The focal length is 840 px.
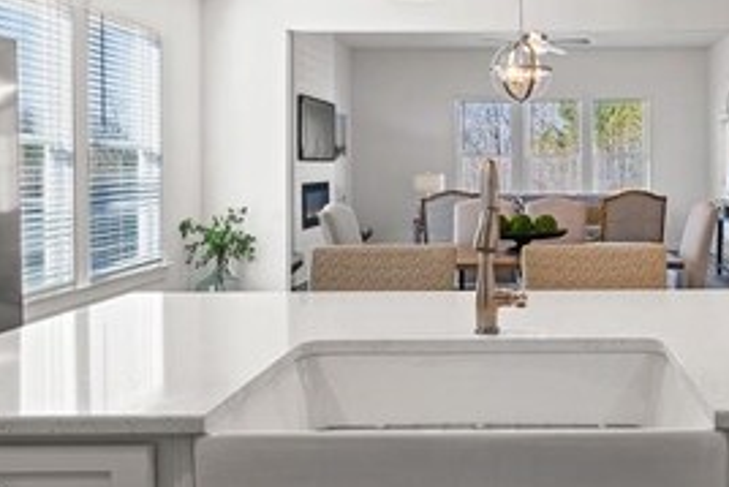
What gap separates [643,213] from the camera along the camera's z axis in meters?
6.09

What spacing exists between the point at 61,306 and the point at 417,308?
310 centimetres

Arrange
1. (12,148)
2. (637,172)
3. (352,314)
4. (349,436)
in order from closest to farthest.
(349,436), (352,314), (12,148), (637,172)

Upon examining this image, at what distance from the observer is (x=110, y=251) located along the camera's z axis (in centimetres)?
527

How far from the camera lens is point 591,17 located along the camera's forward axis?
588cm

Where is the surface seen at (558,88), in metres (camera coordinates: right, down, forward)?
(2.27, -1.81, 9.49)

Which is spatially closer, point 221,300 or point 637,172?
point 221,300

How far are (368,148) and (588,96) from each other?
2636mm

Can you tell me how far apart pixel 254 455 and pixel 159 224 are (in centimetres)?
481

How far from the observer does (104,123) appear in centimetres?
517

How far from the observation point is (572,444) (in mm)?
1124

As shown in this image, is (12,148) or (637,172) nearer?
(12,148)

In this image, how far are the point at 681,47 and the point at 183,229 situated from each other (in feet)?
20.1

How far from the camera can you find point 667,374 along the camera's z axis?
1510 mm

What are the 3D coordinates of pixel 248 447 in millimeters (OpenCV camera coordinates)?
(-143, 272, 1219)

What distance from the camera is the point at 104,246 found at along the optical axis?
205 inches

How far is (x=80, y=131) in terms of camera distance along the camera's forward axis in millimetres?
4877

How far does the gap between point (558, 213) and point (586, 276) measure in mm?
3935

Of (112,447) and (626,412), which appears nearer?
(112,447)

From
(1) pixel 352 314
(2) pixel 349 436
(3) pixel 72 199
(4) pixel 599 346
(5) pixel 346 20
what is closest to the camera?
(2) pixel 349 436

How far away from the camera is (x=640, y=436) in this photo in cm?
111

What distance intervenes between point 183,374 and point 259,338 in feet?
0.98

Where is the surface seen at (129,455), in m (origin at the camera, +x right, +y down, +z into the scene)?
(-0.31, 0.29, 1.29)
